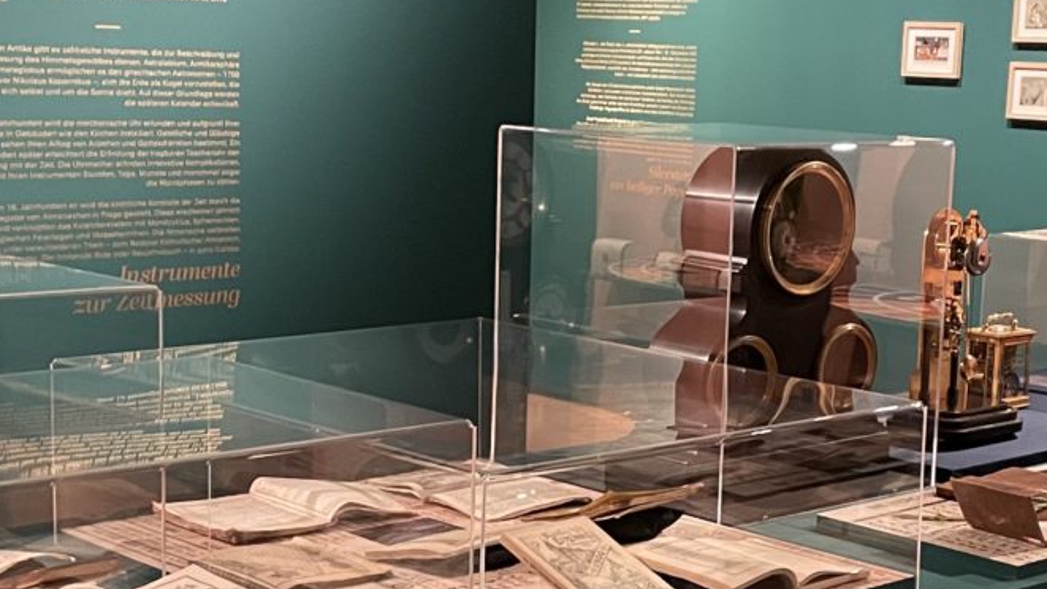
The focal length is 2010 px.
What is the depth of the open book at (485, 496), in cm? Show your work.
Edge pixels: (367, 483), (604, 493)
True size: about 34.0 cm
Size in pixels = sqrt((604 - 367)^2 + (493 - 483)^2) = 237 px
Distance = focal length * true size / size in pixels = 2010 * 34.0 / 237 = 288.4 cm
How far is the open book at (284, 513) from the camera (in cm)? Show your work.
Edge pixels: (172, 522), (391, 492)
True size: about 27.1 cm
Size in pixels = sqrt((391 - 172)^2 + (522 - 492)^2) = 221 px
Distance = focal length * true size / size in pixels = 2010 * 27.1 / 221 = 246.5 cm
